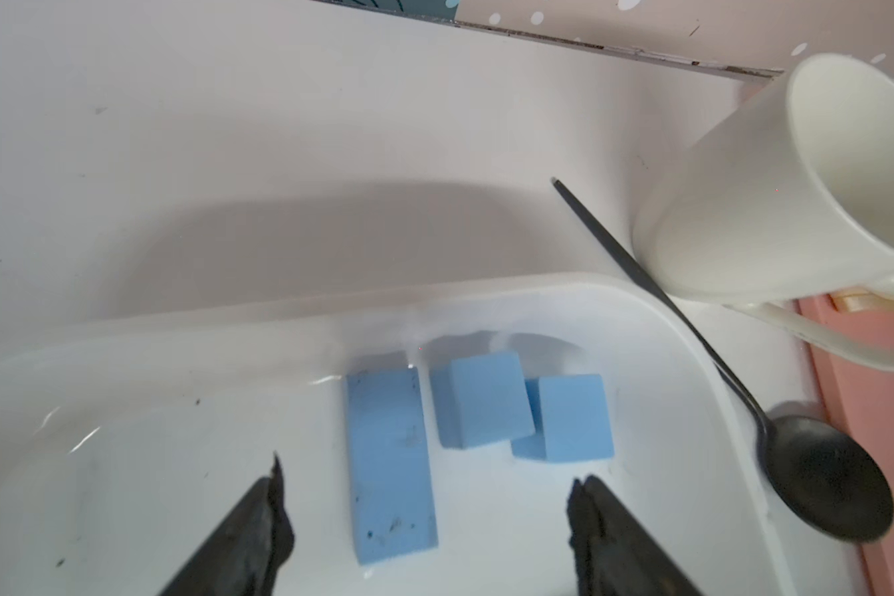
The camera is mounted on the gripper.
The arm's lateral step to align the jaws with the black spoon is 19.0 centimetres to the right.
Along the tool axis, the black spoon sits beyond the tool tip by 7.7 centimetres.
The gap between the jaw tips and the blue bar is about 7.6 centimetres.
